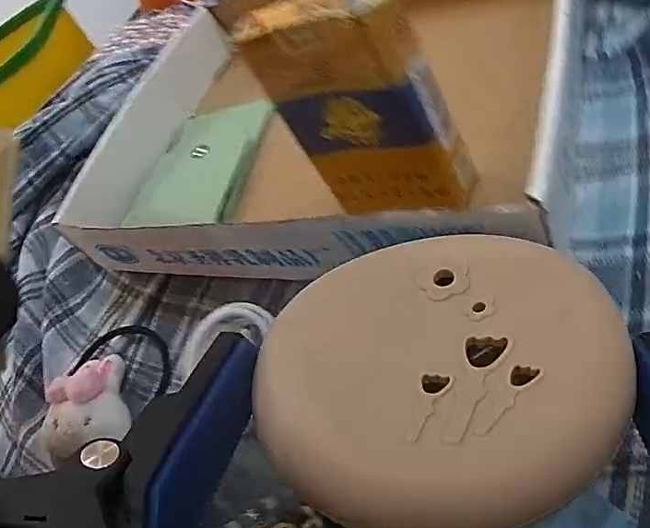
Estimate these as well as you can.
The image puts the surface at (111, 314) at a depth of 274 millimeters.
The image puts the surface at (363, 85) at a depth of 165 millimeters.
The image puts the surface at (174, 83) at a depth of 333 millimeters.
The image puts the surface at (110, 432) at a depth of 208 millimeters.
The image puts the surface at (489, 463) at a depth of 86 millimeters.
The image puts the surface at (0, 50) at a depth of 496 millimeters.
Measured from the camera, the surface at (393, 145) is 181 millimeters away.
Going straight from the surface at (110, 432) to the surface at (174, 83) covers 216 millimeters.
